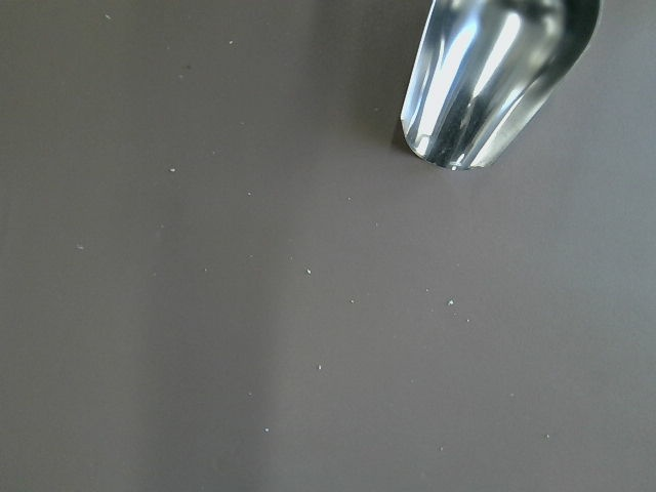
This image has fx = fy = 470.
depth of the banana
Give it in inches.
Not visible
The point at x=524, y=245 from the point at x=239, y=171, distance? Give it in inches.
8.1 inches
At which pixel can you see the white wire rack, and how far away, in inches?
White wire rack not visible
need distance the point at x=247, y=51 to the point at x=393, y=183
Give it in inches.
5.3 inches
